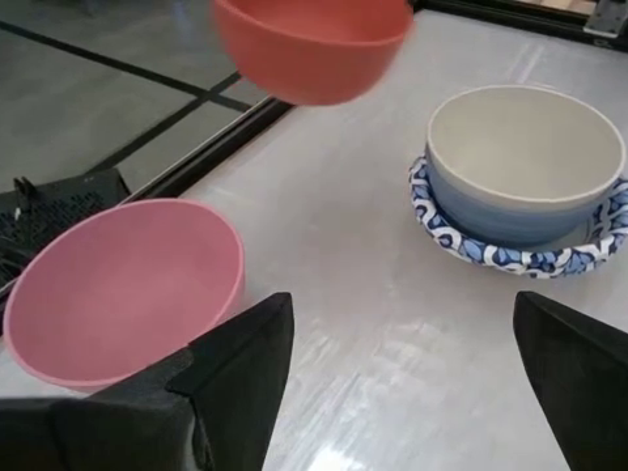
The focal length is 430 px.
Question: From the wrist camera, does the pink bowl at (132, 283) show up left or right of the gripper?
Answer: My answer: left.

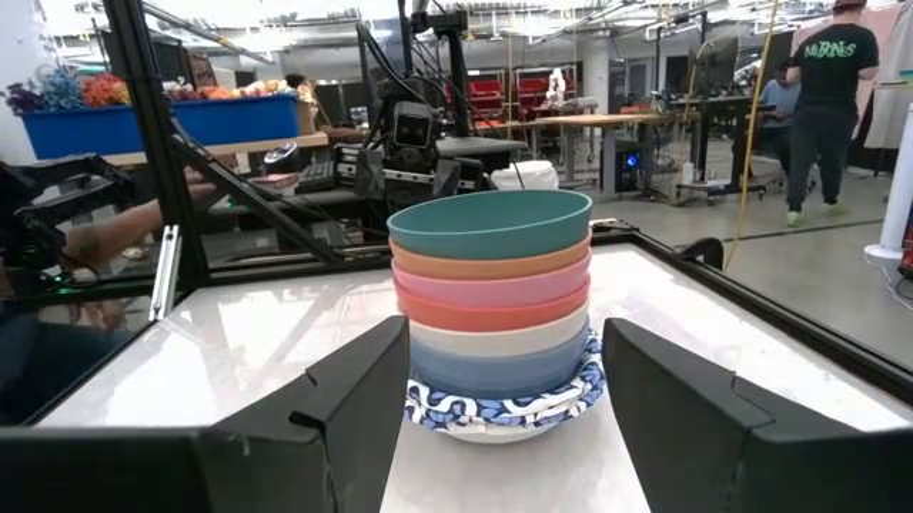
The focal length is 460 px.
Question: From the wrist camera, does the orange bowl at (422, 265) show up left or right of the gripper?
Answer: My answer: left.

